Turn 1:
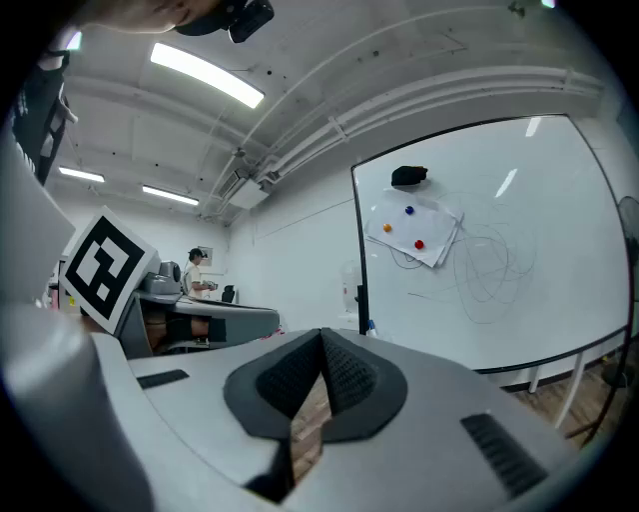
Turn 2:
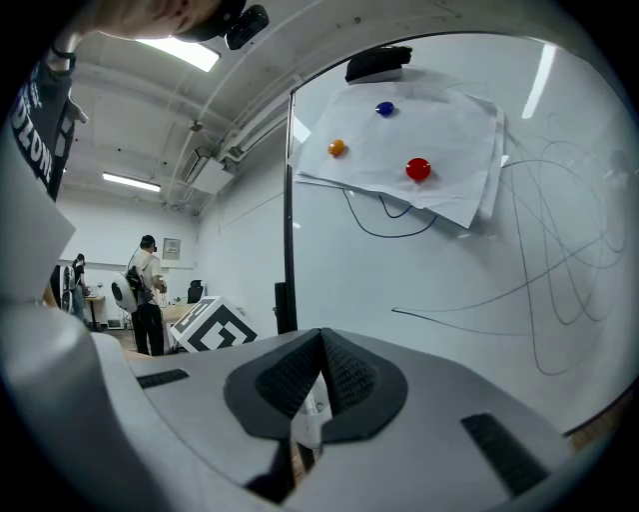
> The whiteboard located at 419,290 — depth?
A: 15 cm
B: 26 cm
A
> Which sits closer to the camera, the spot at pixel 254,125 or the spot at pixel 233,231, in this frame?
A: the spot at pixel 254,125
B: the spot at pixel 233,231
A
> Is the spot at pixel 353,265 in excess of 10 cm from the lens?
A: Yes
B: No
A
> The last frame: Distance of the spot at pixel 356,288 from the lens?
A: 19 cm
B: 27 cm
A
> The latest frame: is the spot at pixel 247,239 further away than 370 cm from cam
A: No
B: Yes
A
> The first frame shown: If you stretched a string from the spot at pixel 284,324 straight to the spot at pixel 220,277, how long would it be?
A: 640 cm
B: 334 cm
B
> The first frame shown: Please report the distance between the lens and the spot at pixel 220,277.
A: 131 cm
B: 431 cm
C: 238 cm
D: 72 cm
B
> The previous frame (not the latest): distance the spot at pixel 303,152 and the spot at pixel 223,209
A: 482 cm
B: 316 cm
B
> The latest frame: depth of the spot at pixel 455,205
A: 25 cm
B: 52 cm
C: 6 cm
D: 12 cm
D
